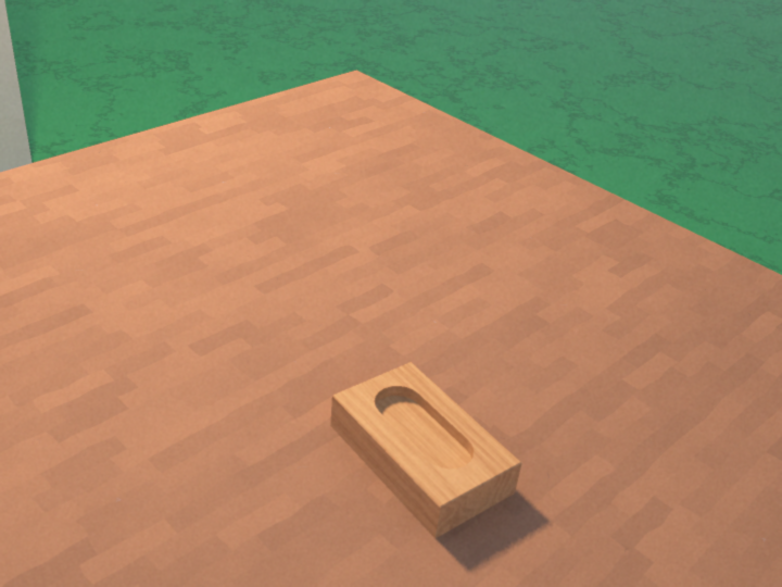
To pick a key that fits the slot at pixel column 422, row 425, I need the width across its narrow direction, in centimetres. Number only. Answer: 2.1
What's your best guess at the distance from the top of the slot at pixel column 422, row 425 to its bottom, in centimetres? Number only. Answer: 0.6
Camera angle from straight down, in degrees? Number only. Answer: 54
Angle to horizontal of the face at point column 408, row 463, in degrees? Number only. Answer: 1
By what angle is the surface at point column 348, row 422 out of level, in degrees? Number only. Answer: 90
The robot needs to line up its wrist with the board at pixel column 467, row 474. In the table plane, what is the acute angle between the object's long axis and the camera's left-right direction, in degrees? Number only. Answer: 53
